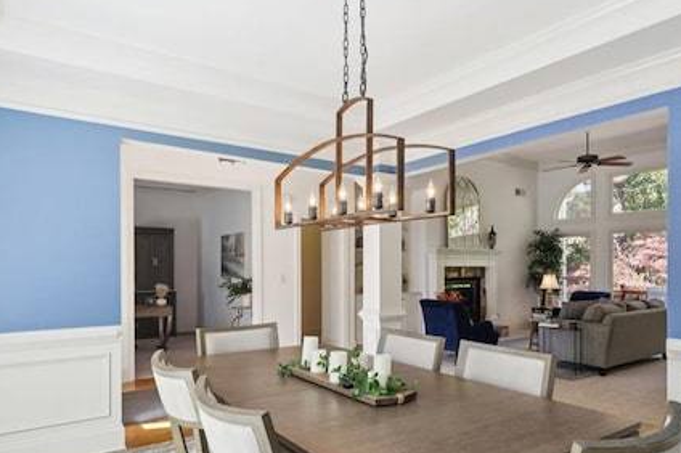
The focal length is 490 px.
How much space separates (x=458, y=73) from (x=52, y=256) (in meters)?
2.98

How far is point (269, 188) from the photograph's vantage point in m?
5.74

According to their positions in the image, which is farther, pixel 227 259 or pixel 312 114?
pixel 227 259

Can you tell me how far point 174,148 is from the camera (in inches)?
155

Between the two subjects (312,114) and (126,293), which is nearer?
(312,114)

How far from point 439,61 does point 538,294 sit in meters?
7.16

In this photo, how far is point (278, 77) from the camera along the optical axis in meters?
3.57

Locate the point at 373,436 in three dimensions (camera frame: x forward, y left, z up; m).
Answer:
(1.50, -0.11, -0.67)

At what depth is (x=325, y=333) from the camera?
7.06 m

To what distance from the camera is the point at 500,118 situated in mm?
3692

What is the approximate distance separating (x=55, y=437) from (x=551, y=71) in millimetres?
3910

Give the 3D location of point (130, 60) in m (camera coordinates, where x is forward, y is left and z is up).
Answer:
(3.21, 1.29, 1.02)

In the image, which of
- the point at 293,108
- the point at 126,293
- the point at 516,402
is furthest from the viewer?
the point at 126,293

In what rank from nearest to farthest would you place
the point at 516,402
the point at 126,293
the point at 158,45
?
1. the point at 516,402
2. the point at 158,45
3. the point at 126,293

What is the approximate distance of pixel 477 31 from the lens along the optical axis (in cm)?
283

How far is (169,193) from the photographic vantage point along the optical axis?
8808 millimetres

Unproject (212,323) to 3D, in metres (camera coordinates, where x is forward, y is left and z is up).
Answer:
(8.73, 2.27, -1.76)

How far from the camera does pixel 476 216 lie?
8475mm

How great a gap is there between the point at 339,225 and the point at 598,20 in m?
1.74

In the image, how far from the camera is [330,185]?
617cm

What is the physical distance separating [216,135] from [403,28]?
1.89 metres

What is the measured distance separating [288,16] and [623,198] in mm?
7757

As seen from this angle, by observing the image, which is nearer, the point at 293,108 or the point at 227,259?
the point at 293,108
